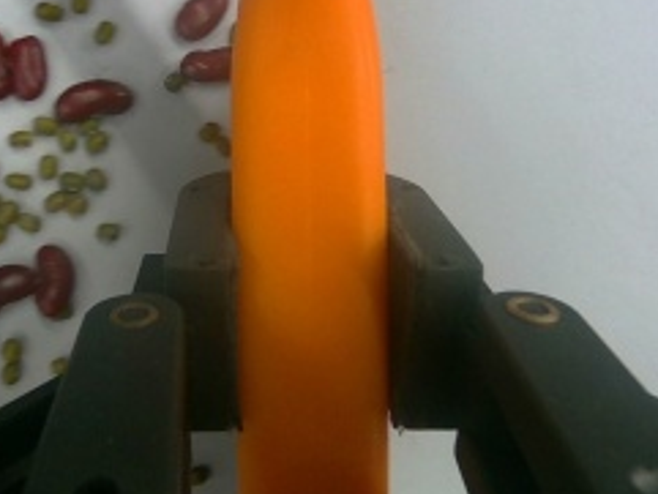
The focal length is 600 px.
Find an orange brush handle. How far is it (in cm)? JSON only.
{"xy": [307, 83], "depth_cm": 6.8}
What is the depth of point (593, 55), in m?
0.18
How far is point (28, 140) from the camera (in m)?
0.13
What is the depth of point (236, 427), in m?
0.07
